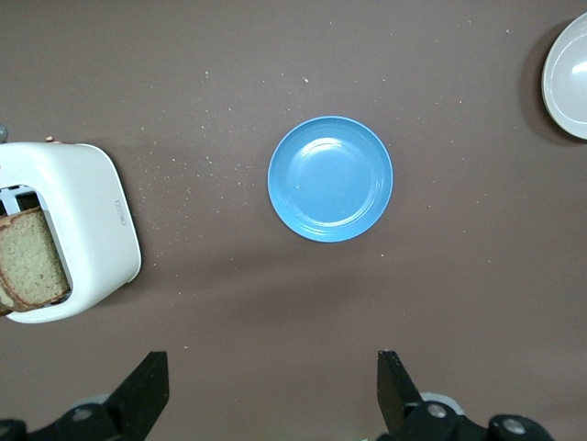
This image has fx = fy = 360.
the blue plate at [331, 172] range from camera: 57.4 centimeters
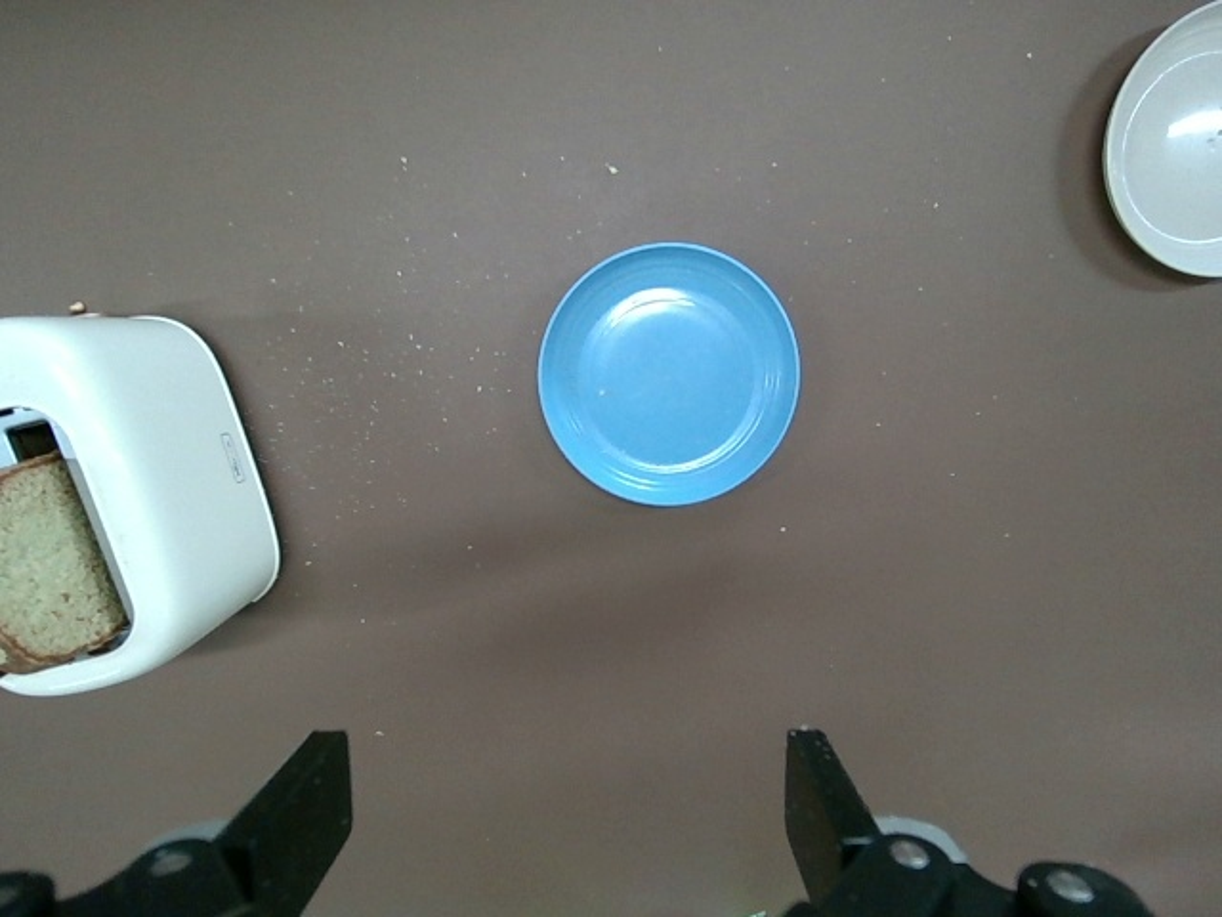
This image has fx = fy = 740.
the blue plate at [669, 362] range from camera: 57.3 centimeters
